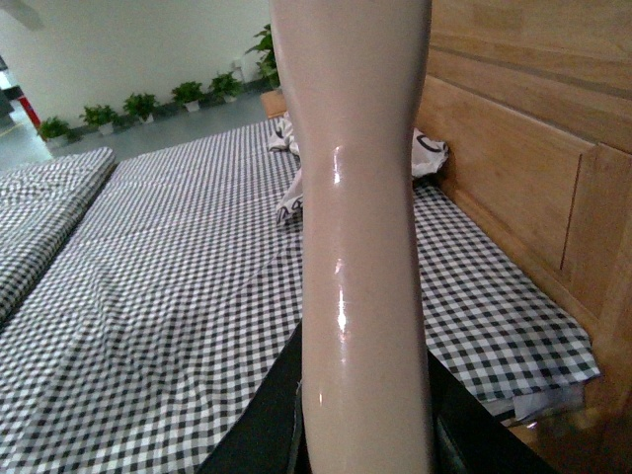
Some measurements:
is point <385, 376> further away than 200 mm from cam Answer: no
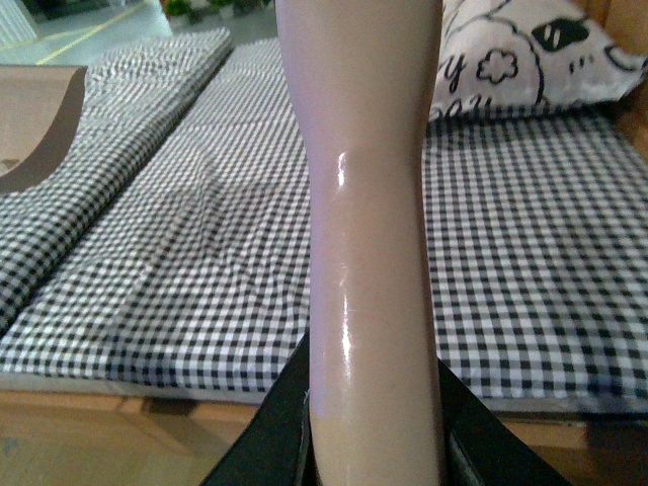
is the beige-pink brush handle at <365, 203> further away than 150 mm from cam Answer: no
